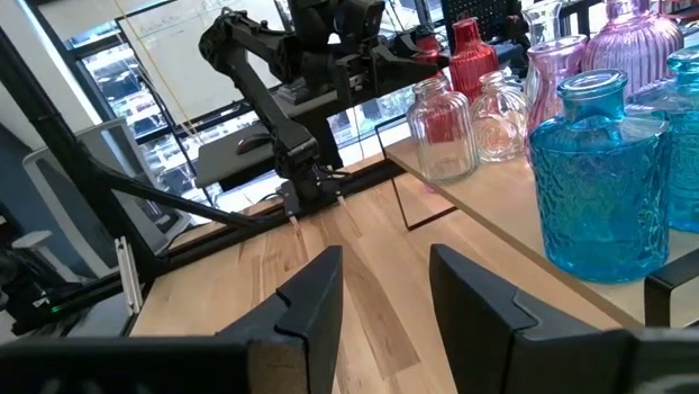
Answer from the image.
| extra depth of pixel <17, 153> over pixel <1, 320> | 188cm |
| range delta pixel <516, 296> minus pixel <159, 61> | -288cm |
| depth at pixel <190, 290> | 65cm |
